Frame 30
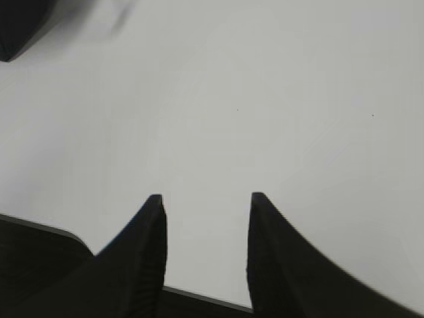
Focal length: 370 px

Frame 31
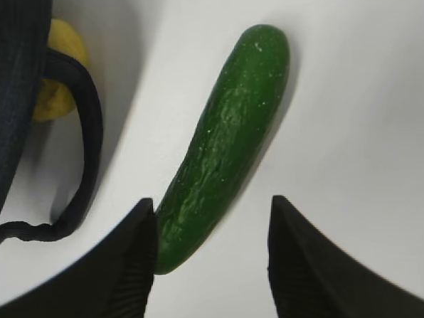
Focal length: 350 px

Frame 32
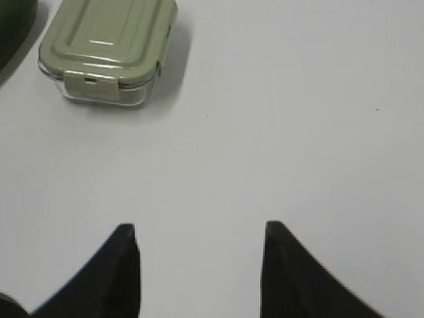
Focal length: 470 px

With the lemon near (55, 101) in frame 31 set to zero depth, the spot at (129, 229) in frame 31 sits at -0.139 m.
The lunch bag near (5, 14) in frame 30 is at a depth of 0.409 m.
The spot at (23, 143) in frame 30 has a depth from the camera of 0.396 m.
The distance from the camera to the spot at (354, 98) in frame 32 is 0.460 m.
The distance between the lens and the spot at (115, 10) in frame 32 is 0.432 m.
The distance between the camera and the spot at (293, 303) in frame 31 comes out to 0.089 m.
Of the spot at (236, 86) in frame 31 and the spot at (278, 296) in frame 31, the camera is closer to the spot at (278, 296) in frame 31.
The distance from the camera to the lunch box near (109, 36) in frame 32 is 0.413 m.
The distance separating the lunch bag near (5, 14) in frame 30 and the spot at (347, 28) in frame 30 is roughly 0.443 m.
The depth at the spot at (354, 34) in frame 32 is 0.512 m.
